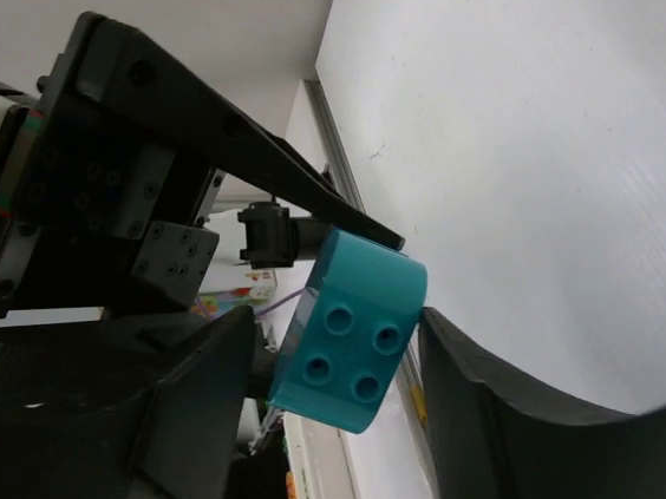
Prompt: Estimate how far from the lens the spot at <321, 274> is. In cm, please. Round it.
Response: 15

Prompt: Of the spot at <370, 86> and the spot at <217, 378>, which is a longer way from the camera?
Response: spot at <370, 86>

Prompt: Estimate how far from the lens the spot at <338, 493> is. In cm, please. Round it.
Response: 66

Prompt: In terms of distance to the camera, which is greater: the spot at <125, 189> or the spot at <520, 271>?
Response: spot at <520, 271>

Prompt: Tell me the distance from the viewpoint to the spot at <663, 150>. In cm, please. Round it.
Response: 23

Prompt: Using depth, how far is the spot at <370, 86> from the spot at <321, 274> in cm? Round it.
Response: 46

